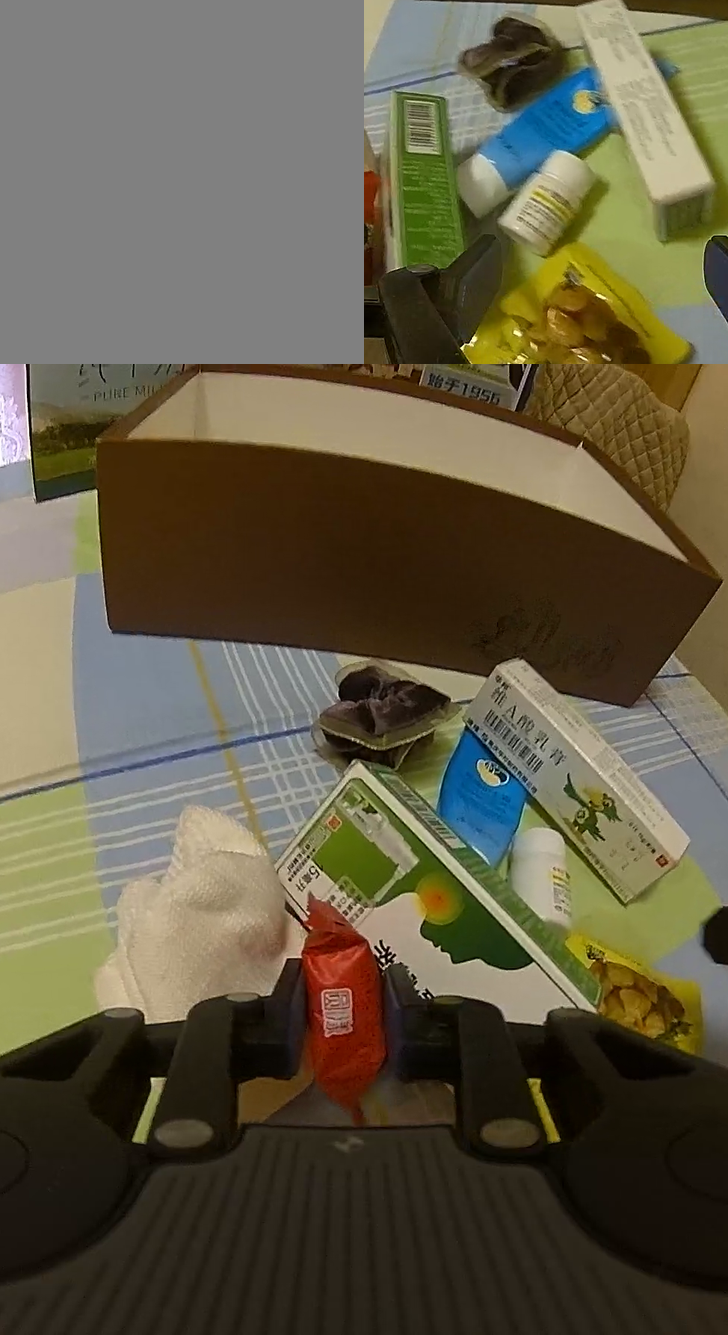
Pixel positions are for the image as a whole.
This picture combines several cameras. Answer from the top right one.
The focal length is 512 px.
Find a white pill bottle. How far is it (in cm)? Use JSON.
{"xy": [546, 201], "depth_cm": 23.7}
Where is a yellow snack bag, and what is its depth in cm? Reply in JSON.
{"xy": [584, 328], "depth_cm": 20.3}
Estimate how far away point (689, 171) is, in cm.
21.0
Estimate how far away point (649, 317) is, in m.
0.213
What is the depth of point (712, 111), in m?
0.275
